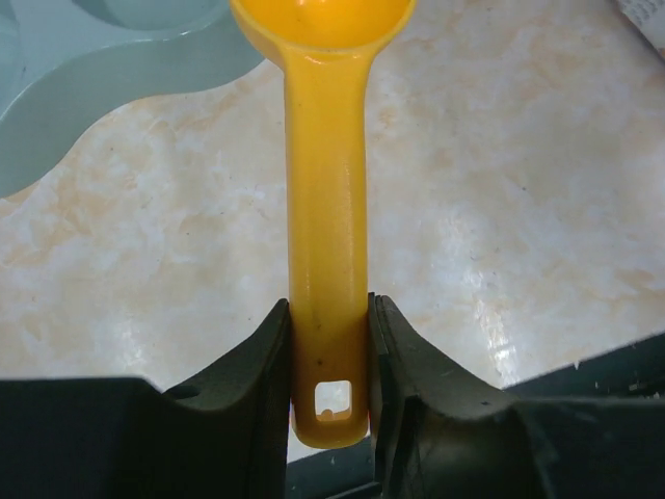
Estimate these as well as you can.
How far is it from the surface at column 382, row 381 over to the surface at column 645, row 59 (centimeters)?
A straight line from the surface at column 382, row 381 to the surface at column 645, row 59 would be 35.7 centimetres long.

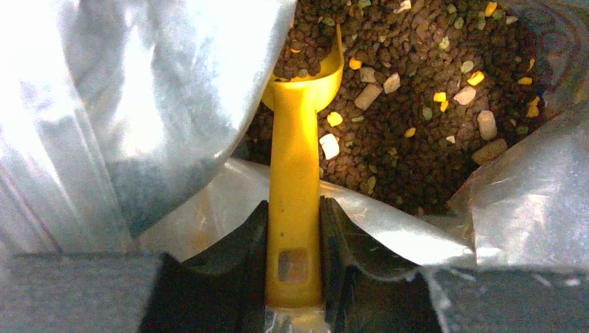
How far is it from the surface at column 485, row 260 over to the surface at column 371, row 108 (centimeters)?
A straight line from the surface at column 485, row 260 to the surface at column 371, row 108 would be 12.1 centimetres long.

